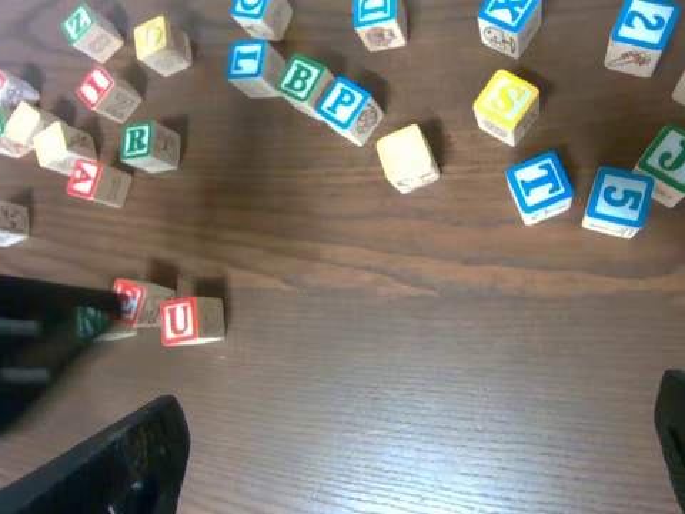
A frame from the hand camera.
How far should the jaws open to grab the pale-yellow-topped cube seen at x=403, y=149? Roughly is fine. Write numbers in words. thirty-one millimetres
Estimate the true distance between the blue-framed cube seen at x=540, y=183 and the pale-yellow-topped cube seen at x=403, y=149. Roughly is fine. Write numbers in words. eighty-seven millimetres
